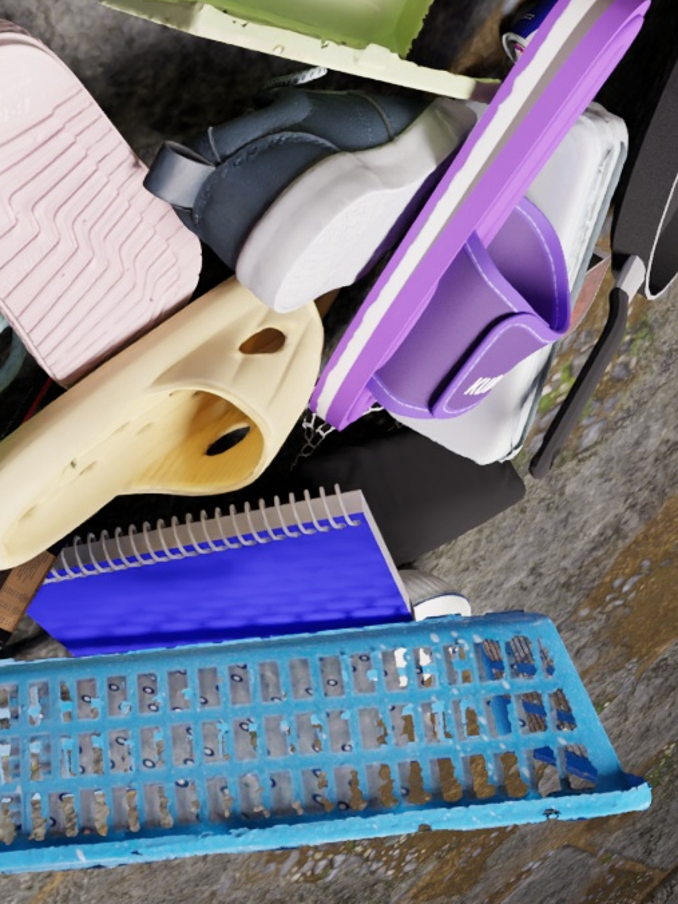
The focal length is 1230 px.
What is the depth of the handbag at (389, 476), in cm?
79.8
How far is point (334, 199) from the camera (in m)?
0.53
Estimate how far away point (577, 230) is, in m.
0.64
